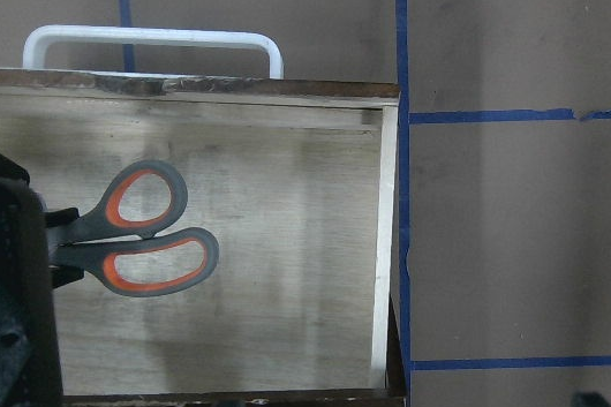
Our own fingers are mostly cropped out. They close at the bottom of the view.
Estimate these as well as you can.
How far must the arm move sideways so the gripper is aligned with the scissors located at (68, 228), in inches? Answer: left by 7.3
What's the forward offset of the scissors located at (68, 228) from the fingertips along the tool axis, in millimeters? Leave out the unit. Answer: 151
